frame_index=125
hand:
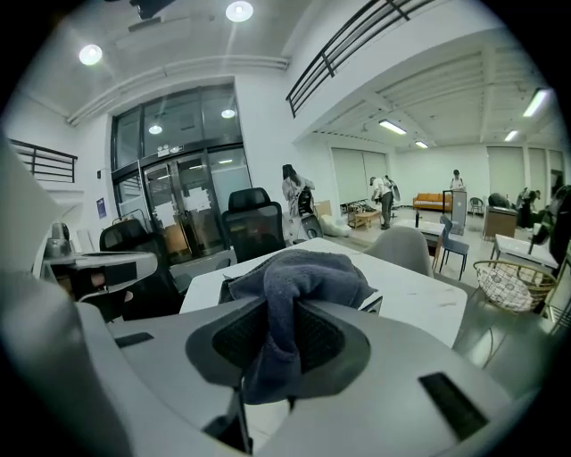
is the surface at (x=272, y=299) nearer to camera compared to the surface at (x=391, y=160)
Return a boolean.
true
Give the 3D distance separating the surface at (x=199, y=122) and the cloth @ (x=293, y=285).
397.4 cm
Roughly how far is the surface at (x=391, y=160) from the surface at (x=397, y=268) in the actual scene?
622.8 cm
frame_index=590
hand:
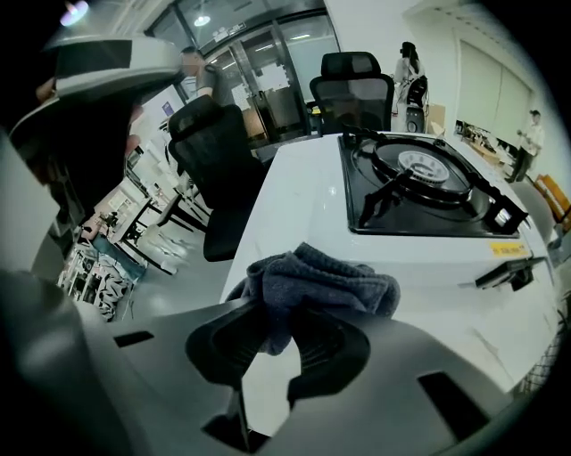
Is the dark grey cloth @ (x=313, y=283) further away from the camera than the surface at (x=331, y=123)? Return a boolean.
false
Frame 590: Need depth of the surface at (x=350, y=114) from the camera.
61.8 cm
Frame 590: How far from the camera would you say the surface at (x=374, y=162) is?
13.5 cm
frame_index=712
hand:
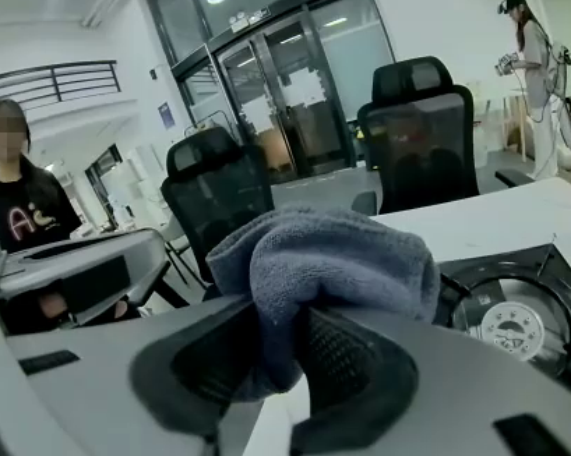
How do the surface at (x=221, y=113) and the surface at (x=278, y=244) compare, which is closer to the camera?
the surface at (x=278, y=244)
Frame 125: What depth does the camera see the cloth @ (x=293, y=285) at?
9.2 cm
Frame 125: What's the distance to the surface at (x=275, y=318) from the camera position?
9.0 cm
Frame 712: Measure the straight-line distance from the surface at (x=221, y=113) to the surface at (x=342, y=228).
349.8 cm
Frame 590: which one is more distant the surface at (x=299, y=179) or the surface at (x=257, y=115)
the surface at (x=257, y=115)
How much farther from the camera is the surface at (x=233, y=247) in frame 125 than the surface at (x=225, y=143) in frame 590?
35.1 cm
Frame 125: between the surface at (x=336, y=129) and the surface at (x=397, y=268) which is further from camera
the surface at (x=336, y=129)
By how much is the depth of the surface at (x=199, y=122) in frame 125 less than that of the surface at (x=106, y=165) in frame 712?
189.2 cm
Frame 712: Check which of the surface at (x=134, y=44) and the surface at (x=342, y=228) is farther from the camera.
the surface at (x=134, y=44)
